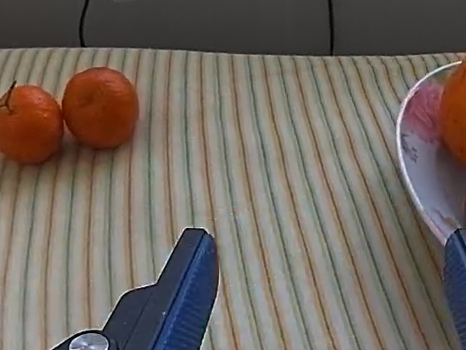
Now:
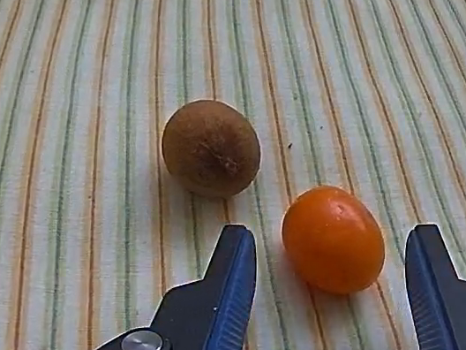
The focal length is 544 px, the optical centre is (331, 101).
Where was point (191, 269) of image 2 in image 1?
out of view
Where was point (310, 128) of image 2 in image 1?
out of view
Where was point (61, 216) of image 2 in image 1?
out of view
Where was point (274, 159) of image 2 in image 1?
out of view
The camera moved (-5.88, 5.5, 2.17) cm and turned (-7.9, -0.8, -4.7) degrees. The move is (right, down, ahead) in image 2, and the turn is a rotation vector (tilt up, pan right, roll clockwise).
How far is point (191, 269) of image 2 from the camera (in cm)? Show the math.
Same point in image 1: out of view, so can't triangulate
Estimated depth ≈ 12.9 cm
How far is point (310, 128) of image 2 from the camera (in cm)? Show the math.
Same point in image 1: out of view, so can't triangulate
Estimated depth ≈ 16.9 cm
